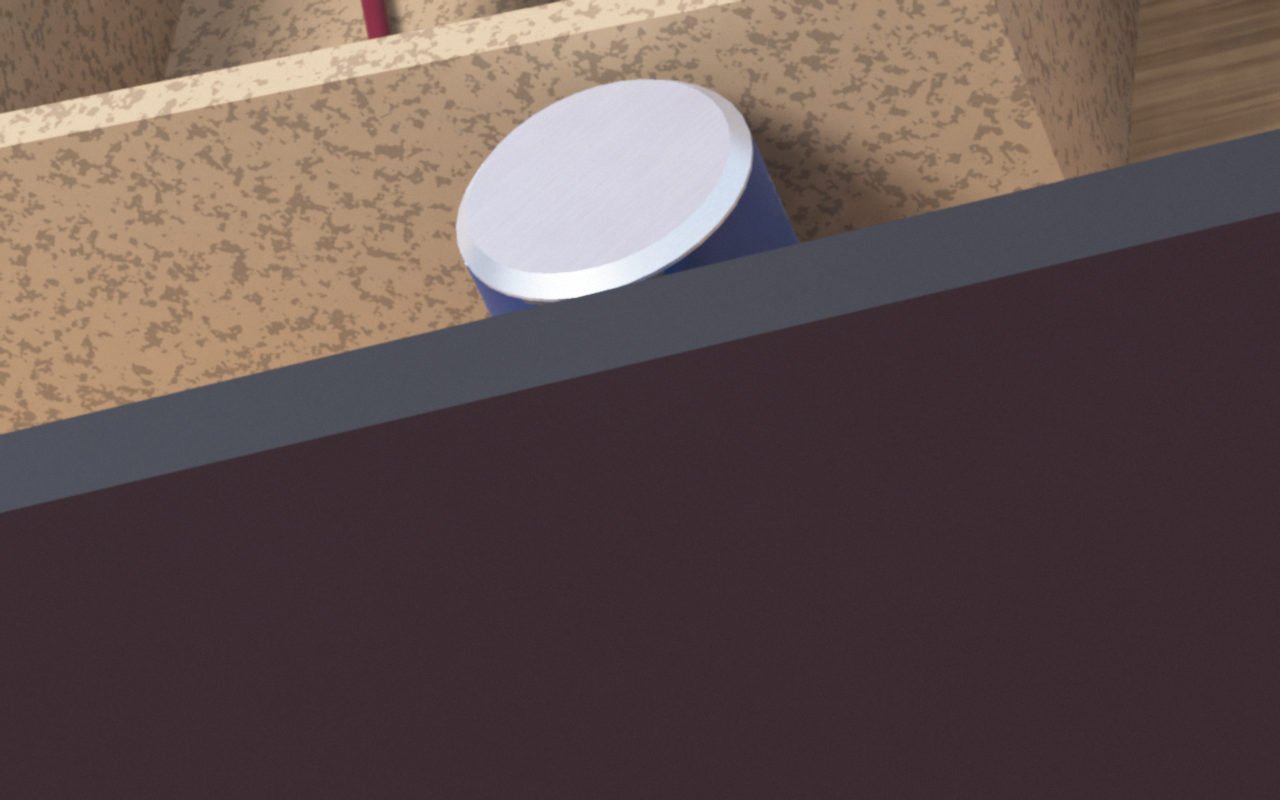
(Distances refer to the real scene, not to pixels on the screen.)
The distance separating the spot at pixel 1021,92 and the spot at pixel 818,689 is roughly 1.4 ft.
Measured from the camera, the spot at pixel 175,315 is 4.9 ft away.
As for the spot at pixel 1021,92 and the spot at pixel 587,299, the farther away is the spot at pixel 1021,92.
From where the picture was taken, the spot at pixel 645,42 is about 4.6 ft away.
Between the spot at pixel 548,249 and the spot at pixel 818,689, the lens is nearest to the spot at pixel 818,689.
